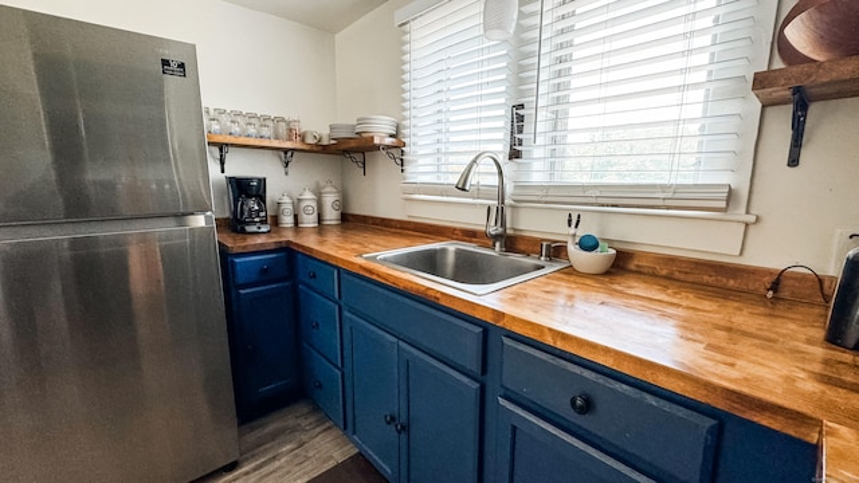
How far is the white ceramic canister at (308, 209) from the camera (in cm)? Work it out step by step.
Edges: (306, 187), (308, 227)
Actual size: about 25.2 cm
Size in the image = sqrt((308 - 306)^2 + (227 - 187)^2) = 40 px
Focal length: about 360 px
Depth = focal length * actual size / size in the image = 360 * 25.2 / 40 = 226.8 cm
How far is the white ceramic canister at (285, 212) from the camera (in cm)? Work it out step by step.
Edges: (285, 193), (286, 227)
Actual size: about 21.1 cm
Size in the image = sqrt((286 - 285)^2 + (227 - 193)^2) = 34 px
Depth = focal length * actual size / size in the image = 360 * 21.1 / 34 = 223.4 cm
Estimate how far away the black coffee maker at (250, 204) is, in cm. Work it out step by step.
Edges: (248, 176), (248, 233)
Actual size: about 30.5 cm
Size in the image = 233 - 176 = 57 px
Depth = focal length * actual size / size in the image = 360 * 30.5 / 57 = 192.6 cm
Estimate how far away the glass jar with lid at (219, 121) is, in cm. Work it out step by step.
Edges: (218, 108), (220, 133)
Actual size: about 13.9 cm
Size in the image = sqrt((220 - 218)^2 + (133 - 108)^2) = 25 px
Depth = focal length * actual size / size in the image = 360 * 13.9 / 25 = 200.2 cm
